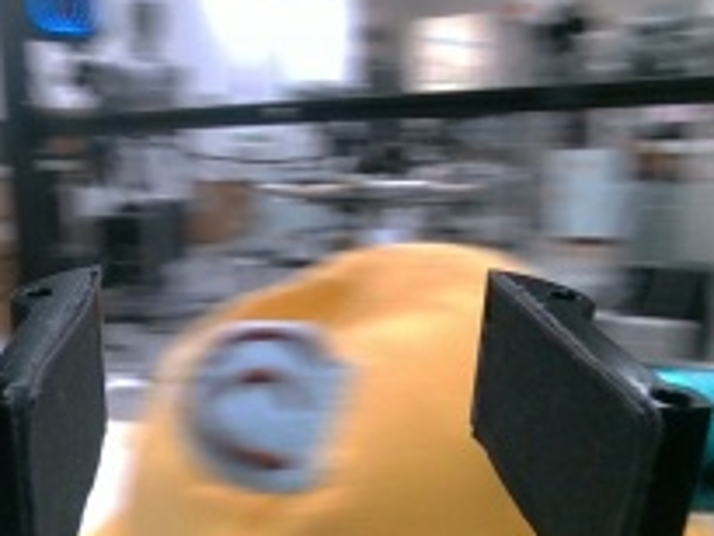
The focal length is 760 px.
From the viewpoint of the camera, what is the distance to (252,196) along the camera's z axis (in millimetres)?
4095

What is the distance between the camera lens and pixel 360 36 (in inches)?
190.02

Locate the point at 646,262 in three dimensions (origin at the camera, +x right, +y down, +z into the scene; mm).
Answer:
(1132, -16, 3287)

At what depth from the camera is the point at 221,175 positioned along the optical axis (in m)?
4.189

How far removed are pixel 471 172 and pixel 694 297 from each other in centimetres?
98.4

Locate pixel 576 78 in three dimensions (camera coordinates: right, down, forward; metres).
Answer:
(0.359, -0.319, 1.371)

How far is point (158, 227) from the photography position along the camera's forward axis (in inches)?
145.08

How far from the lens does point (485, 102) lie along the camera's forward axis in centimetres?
139.3

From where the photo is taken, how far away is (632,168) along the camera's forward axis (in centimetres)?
328.5

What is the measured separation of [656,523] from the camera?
78 mm

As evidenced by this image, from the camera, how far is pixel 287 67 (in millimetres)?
4858

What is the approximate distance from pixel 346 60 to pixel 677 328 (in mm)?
2631

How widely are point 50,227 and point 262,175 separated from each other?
2668mm

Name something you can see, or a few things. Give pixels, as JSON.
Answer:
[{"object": "blurred hat", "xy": [353, 516]}]
